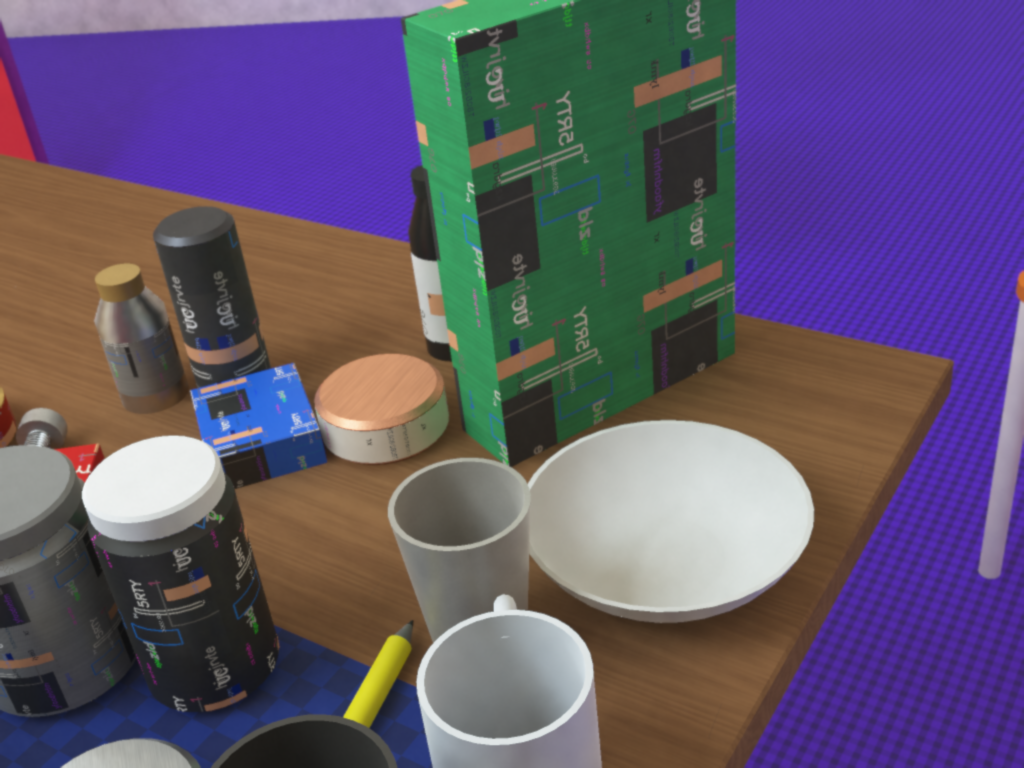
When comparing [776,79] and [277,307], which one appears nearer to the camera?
[277,307]

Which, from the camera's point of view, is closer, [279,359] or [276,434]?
[276,434]

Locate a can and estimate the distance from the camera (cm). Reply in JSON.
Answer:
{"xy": [211, 294], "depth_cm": 80.3}

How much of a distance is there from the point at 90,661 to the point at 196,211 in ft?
1.046

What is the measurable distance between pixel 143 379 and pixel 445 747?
0.444 m

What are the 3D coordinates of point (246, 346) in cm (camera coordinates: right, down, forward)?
(-18.1, -2.6, 83.5)

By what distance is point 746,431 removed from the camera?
77.7cm

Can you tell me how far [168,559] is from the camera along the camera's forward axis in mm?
564

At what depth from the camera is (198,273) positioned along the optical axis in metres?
0.793

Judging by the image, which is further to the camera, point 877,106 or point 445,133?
point 877,106

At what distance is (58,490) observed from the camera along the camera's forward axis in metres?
0.595

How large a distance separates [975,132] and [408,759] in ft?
8.657

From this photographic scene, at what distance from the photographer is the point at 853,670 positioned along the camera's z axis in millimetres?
1563

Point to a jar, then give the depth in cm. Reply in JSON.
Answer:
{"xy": [182, 572], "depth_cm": 57.0}

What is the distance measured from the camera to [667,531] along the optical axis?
2.299 feet

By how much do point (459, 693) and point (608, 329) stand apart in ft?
0.949

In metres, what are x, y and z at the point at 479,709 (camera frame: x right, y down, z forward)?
(-0.015, 0.151, 0.566)

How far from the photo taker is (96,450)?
75.3 cm

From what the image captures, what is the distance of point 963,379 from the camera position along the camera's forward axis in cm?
205.5
